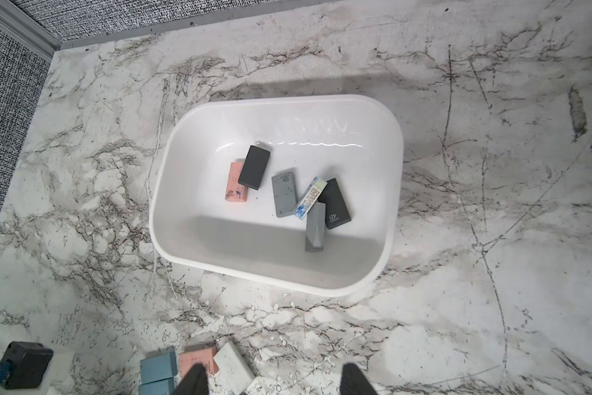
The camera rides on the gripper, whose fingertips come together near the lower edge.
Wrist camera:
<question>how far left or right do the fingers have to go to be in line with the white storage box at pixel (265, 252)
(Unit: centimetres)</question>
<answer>1.3 cm left.</answer>
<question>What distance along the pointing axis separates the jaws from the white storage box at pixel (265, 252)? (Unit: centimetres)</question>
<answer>~21.1 cm.</answer>
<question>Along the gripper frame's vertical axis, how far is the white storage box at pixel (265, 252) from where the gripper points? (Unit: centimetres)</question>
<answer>8.5 cm down.</answer>
